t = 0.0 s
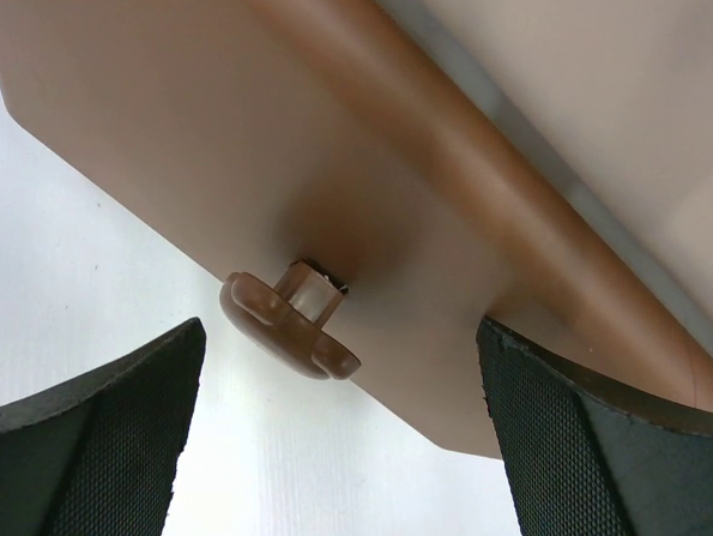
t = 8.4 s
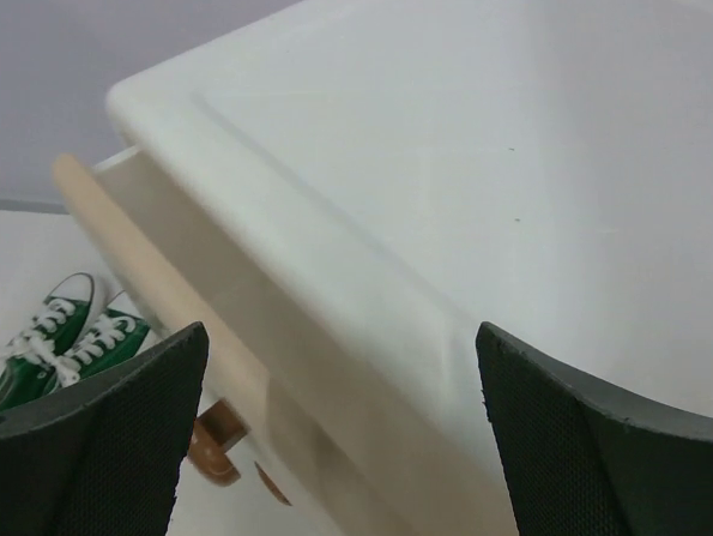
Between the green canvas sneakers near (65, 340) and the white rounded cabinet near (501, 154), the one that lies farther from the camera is the green canvas sneakers.
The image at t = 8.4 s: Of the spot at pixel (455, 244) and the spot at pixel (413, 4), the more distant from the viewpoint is the spot at pixel (413, 4).
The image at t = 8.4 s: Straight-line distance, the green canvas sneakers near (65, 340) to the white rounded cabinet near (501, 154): 0.655 metres.
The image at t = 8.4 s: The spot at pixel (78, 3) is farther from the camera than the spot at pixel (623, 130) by 0.297 metres.
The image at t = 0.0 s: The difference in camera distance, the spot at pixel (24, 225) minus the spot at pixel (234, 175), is 0.138 metres.
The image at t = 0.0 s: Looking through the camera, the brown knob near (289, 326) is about 0.138 metres away.
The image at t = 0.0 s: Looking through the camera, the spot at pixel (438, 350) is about 0.168 metres away.
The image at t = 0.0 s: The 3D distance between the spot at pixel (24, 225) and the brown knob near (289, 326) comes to 0.246 metres.
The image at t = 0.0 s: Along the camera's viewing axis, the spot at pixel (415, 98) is 0.100 metres out.
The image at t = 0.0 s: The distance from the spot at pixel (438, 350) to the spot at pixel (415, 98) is 0.096 metres.
